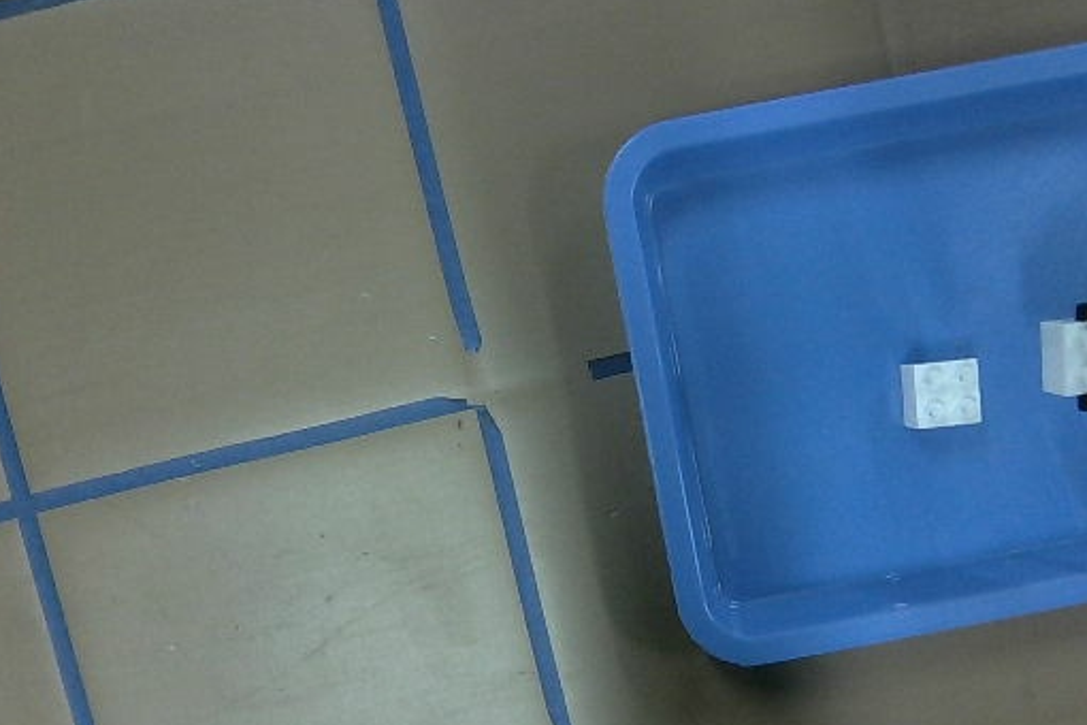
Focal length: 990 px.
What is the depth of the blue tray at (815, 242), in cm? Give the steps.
Physical size ≈ 26.3 cm
Opposite edges: (924, 75), (1022, 612)
Size in pixels = √((1022 − 924)² + (612 − 75)²) = 546 px
Depth = focal length × physical size ÷ size in pixels = 990 × 26.3 ÷ 546 = 47.7 cm
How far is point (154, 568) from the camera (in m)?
0.51
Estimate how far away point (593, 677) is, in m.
0.51
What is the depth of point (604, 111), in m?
0.49
